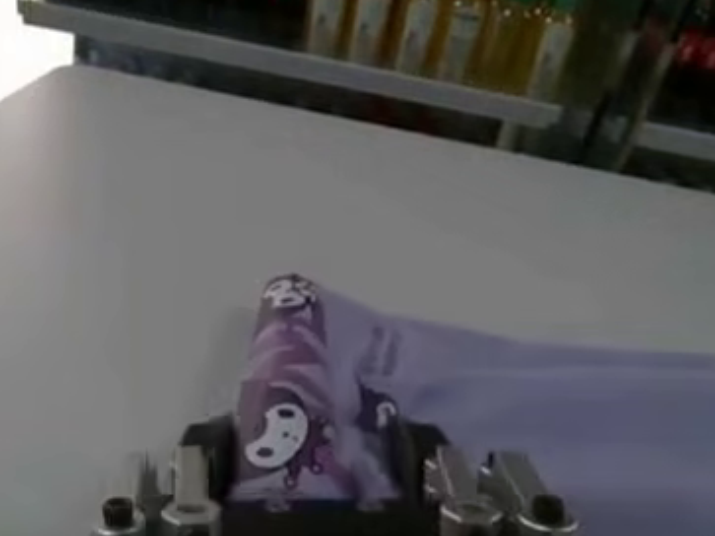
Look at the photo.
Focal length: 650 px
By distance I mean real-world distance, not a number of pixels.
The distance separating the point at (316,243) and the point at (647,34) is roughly 78 centimeters.
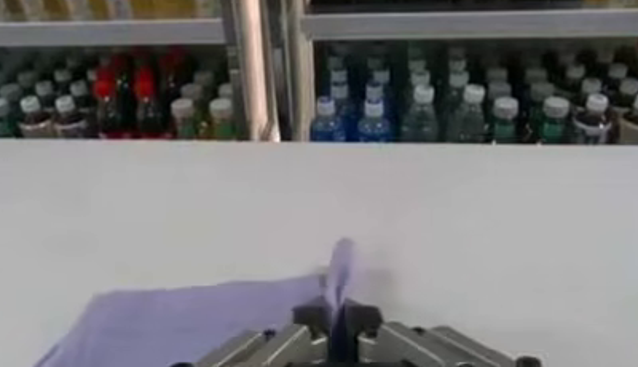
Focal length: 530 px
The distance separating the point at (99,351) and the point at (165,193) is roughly 11 centimeters.
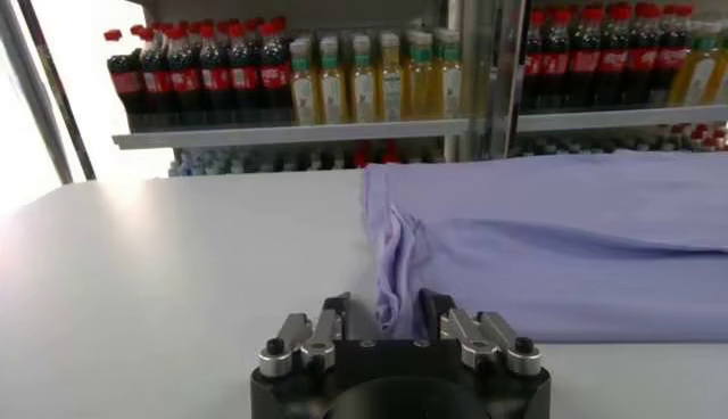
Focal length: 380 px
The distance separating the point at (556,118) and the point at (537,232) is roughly 77 centimeters.
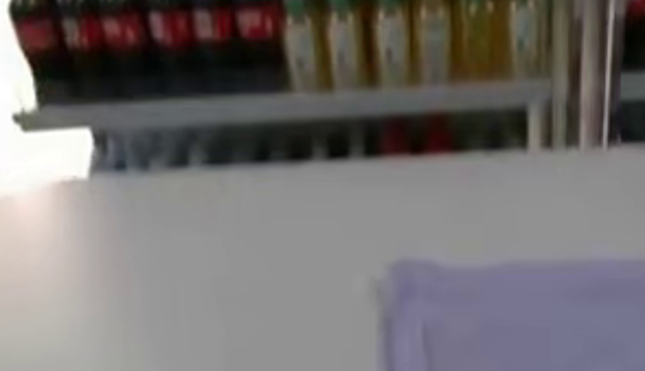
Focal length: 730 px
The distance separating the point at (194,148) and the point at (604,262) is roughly 107 centimeters.
